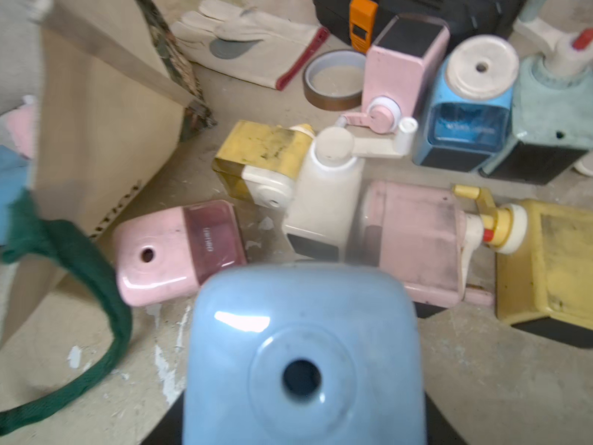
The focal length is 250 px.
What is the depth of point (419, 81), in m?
0.21
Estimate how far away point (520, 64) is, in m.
0.20
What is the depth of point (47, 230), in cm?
11.1
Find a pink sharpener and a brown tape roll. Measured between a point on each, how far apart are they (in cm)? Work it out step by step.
Pink sharpener: at (176, 244), depth: about 16.1 cm
Brown tape roll: at (340, 58), depth: about 32.5 cm
Offset across the image: about 25.1 cm
Depth offset = 32.5 - 16.1 = 16.4 cm
Distance = sqrt(offset across the image^2 + depth offset^2) = sqrt(25.1^2 + 16.4^2) = 30.0 cm
